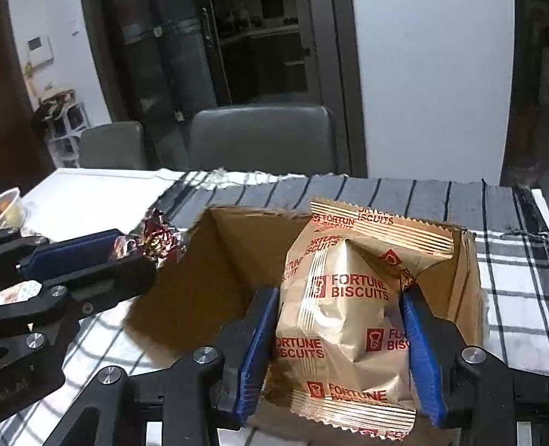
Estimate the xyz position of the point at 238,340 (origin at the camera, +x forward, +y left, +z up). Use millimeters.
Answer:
(91, 11, -33)

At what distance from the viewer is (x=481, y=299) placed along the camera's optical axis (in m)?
0.17

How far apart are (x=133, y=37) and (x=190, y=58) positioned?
0.44m

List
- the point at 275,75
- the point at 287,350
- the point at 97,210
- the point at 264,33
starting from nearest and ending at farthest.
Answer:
the point at 287,350
the point at 97,210
the point at 264,33
the point at 275,75

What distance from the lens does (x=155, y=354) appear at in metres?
0.21

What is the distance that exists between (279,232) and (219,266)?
8.1cm

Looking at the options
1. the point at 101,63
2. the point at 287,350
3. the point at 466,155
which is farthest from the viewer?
the point at 101,63

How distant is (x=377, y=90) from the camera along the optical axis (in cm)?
117.5

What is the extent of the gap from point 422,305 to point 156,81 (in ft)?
6.41

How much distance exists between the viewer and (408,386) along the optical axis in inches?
3.25

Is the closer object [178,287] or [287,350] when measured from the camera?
[287,350]

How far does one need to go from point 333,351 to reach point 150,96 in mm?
2024

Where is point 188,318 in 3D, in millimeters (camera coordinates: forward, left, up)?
(290, 80, -86)

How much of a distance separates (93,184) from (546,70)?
3.42 metres

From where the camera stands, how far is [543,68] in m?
2.06

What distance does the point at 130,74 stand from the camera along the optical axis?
5.753ft

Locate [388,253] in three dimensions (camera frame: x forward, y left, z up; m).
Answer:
(0.104, -0.036, -0.010)

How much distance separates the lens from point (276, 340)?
0.10 metres

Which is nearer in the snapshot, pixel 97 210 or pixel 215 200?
pixel 215 200

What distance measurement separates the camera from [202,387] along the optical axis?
72mm

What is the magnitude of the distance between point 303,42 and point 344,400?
1593 mm

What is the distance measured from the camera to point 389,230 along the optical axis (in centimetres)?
10.8

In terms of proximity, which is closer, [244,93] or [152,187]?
[152,187]
